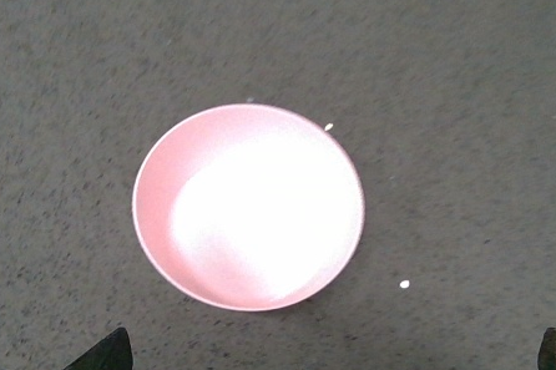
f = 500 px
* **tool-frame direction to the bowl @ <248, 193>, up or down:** down
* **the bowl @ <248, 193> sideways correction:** 0.032 metres left
